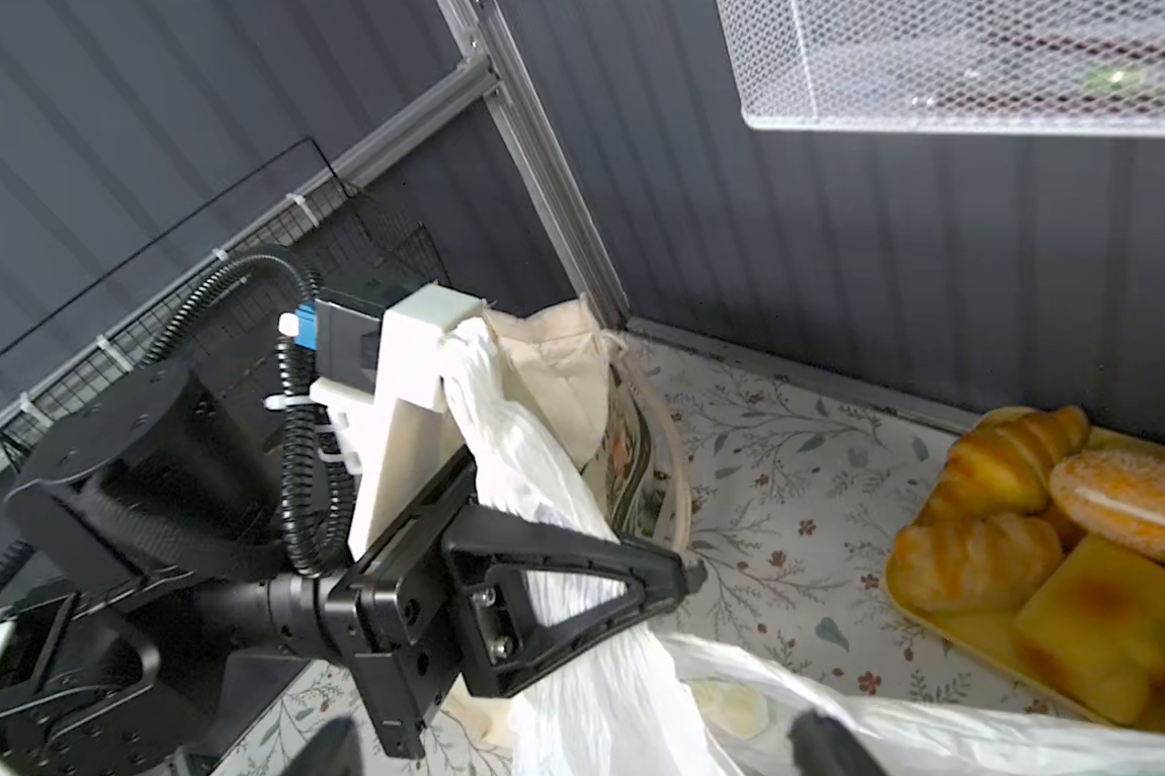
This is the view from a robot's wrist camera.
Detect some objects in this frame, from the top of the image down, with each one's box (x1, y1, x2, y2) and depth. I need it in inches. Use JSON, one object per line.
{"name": "bread", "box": [918, 407, 1090, 522], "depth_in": 21.2}
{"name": "bread", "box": [885, 513, 1063, 614], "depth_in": 20.0}

